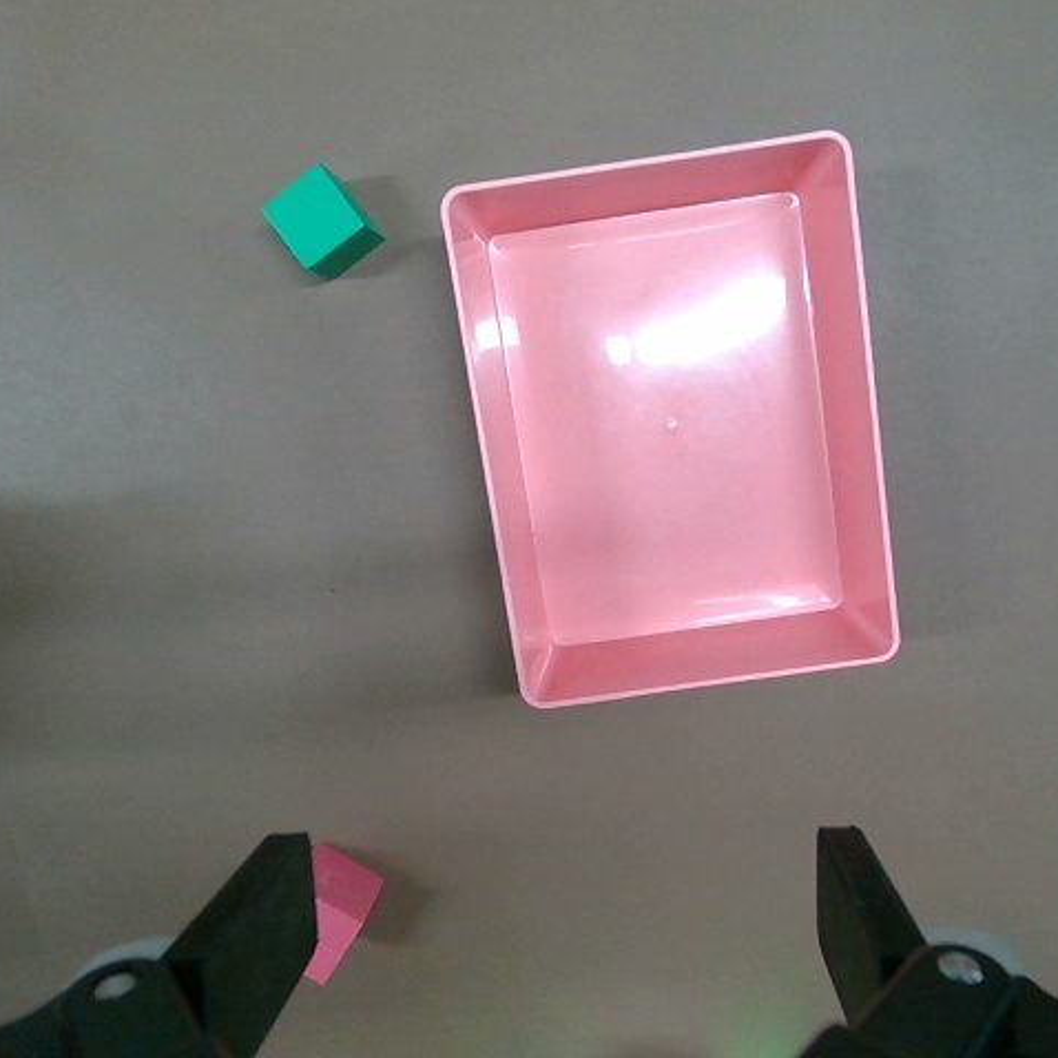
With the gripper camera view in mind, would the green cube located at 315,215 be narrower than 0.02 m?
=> No.
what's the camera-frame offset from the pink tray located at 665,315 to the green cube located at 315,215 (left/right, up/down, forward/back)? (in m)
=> Left 0.226 m, up 0.051 m, back 0.054 m.
